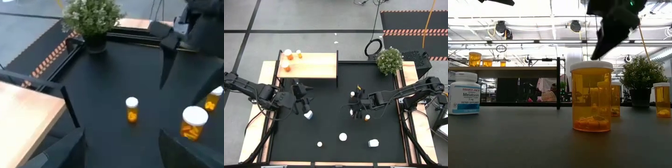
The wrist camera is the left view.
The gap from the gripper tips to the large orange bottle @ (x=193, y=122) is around 30.0 cm.
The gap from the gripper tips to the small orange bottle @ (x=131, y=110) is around 32.9 cm.
